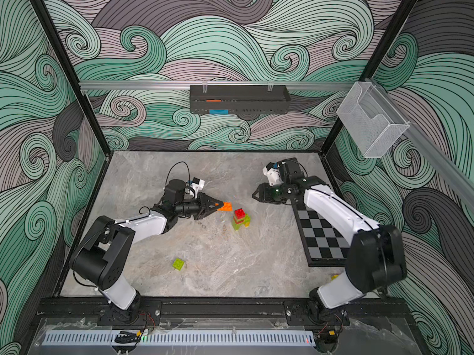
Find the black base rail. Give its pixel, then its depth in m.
(375, 312), 0.760 m
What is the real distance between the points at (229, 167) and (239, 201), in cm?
20.2
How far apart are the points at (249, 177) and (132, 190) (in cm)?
56.3
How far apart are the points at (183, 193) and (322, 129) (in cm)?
85.1
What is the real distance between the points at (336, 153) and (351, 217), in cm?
77.9
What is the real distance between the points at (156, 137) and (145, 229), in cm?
74.6
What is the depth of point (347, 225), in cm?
49.5
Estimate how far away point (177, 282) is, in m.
0.815
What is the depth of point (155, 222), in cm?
61.8
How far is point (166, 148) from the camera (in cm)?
124.9
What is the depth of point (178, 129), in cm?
117.3
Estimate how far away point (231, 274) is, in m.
0.832
